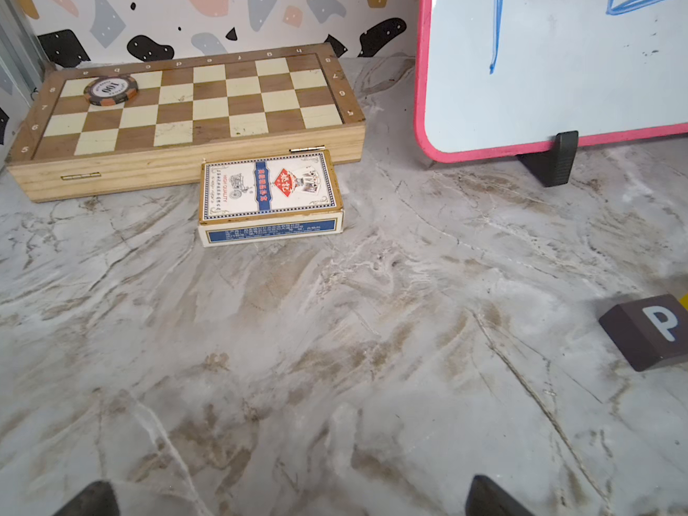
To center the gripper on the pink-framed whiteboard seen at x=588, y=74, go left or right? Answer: right
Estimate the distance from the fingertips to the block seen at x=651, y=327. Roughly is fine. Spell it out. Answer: nineteen centimetres
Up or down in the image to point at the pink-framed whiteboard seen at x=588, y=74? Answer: up
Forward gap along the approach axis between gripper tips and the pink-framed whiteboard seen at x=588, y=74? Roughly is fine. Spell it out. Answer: nineteen centimetres
